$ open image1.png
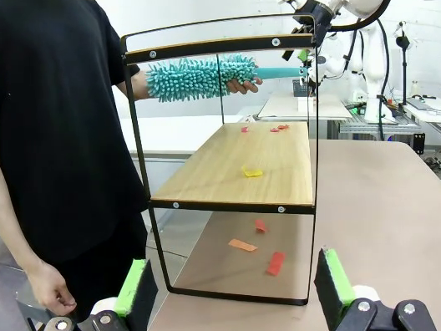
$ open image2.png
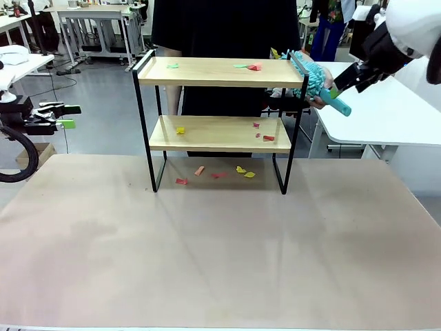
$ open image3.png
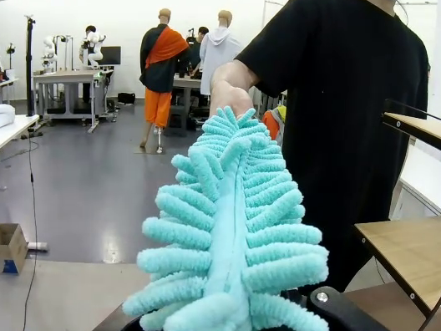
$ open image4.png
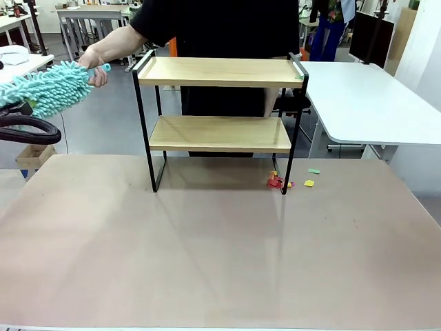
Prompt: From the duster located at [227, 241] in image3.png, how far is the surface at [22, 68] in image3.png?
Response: Somewhere around 6430 mm.

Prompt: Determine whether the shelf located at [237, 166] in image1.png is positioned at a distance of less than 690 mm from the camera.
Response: Yes.

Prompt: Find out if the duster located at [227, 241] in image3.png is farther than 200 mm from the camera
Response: No.

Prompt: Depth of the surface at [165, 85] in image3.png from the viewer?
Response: 3225 mm or so.

